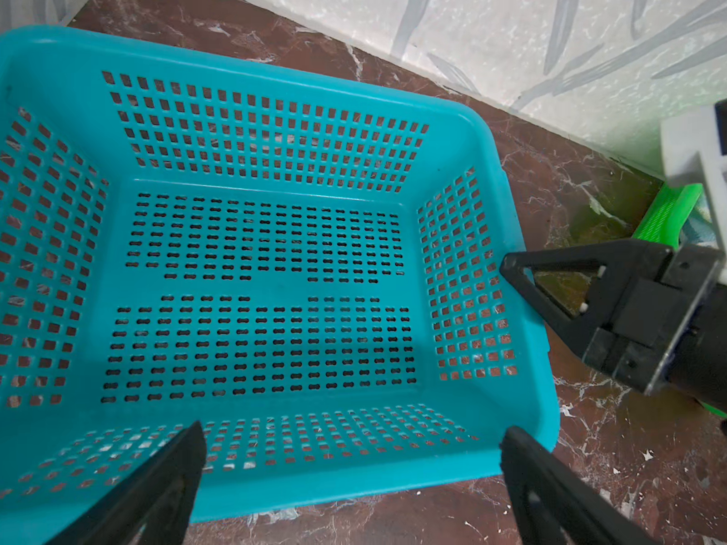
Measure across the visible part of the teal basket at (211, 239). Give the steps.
True size ~ 25.0 cm
Edge pixels: (237, 60), (237, 515)
Size in the image = 515 - 60 = 455 px
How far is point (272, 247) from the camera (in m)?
0.288
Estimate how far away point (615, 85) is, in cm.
43.3
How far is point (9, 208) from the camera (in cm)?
17.4
